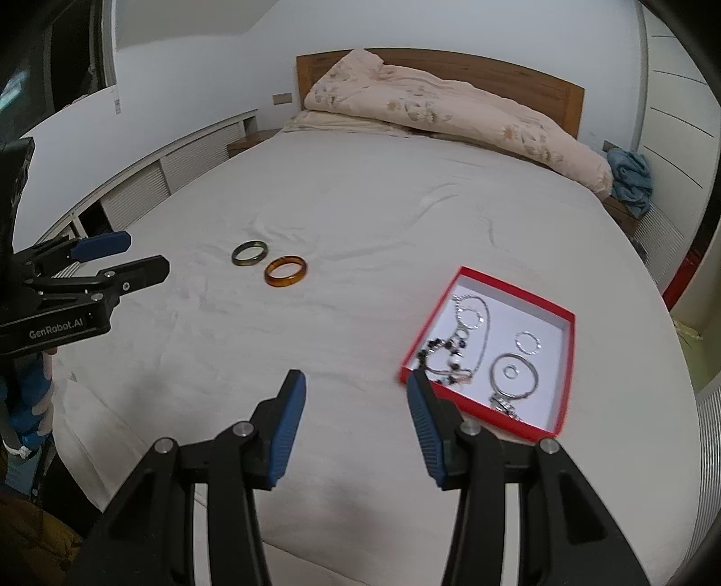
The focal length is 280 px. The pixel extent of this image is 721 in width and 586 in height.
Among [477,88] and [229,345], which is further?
[477,88]

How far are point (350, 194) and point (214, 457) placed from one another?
2.279 feet

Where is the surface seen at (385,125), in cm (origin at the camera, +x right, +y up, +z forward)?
(14.3, 88.6, 116.8)

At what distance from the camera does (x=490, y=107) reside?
0.978m

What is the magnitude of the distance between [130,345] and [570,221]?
110.3 cm

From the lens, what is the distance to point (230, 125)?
1564 mm

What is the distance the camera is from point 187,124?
120.6cm

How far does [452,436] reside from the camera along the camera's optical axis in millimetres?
72

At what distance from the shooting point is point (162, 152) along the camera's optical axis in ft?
3.734

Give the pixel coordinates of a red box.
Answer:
(432,320)

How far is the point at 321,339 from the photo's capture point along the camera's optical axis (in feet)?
1.208

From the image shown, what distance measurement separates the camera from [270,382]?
1.065 ft

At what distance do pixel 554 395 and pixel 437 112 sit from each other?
4.050 ft

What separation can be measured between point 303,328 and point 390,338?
120 mm

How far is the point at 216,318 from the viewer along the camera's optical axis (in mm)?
401

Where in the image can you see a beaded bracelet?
(444, 355)

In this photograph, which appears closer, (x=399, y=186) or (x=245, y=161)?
(x=399, y=186)

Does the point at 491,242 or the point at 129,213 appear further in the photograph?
the point at 129,213

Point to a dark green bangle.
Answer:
(249, 253)

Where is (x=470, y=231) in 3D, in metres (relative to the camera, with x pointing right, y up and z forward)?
(0.245, 0.154, 0.544)

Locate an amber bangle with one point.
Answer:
(285, 270)
